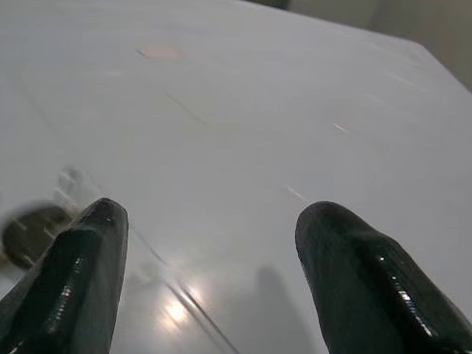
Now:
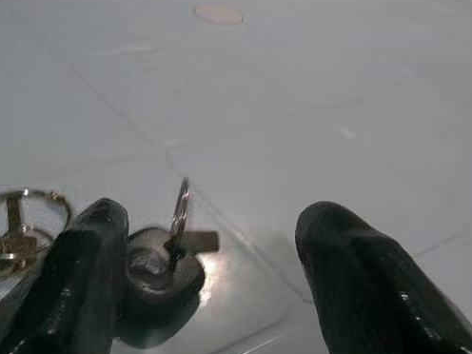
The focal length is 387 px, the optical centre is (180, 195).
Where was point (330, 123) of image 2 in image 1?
[243, 146]
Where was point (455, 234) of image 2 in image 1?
hidden
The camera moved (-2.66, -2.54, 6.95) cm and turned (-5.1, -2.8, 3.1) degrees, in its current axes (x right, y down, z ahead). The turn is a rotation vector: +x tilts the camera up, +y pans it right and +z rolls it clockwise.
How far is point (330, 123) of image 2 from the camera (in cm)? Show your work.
Same point in image 1: (243, 146)
Lens distortion: small
Without the rotation = (243, 146) rotated by (5.1, 2.8, -3.1) degrees = (260, 106)
Shift in x = 260 - 330 = -70 px
Pixels from centre = 260 - 180 = 80 px
Depth = (focal length * move right - pixels from centre * move ahead) / shift = (387 * (-2.66) - 80 * 6.95) / (-70) = (-1029.42 - 556) / (-70) = -1585.42 / (-70) = 22.6 cm
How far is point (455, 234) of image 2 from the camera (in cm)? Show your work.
Same point in image 1: hidden, so can't triangulate
Depth ~ 16.6 cm
